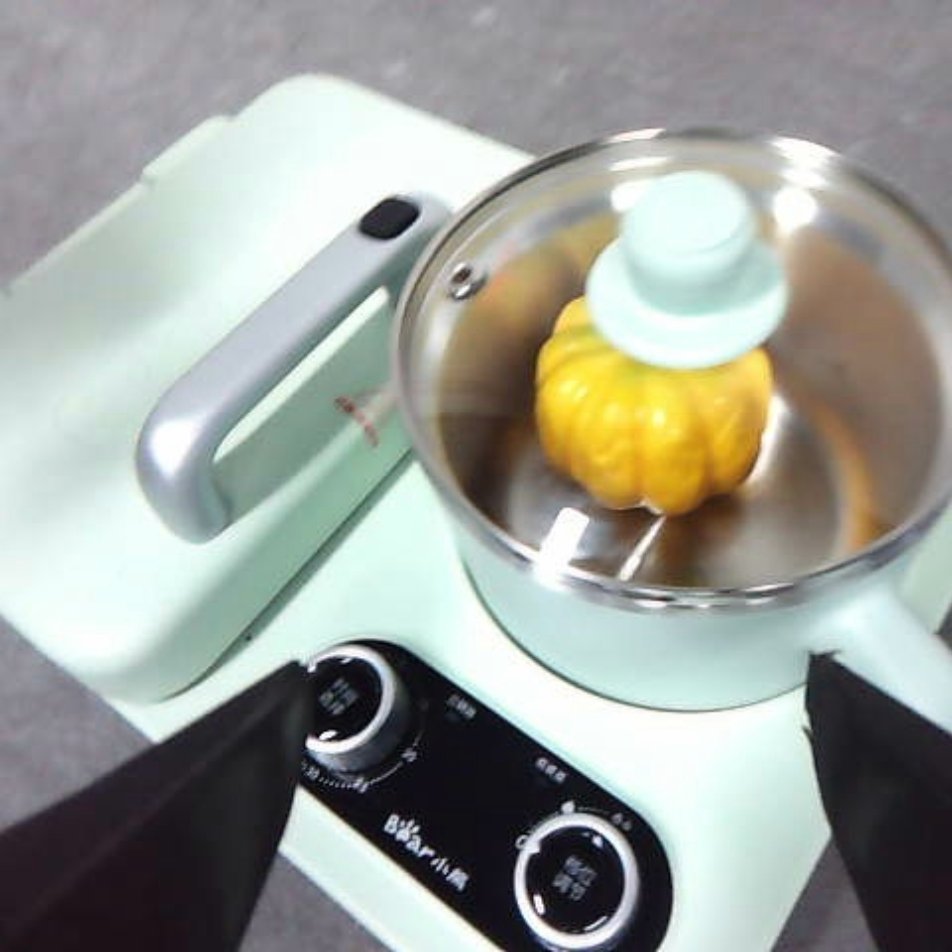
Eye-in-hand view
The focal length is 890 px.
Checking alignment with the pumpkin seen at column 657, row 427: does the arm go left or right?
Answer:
right
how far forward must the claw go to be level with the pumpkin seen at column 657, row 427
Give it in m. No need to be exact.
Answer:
0.16 m
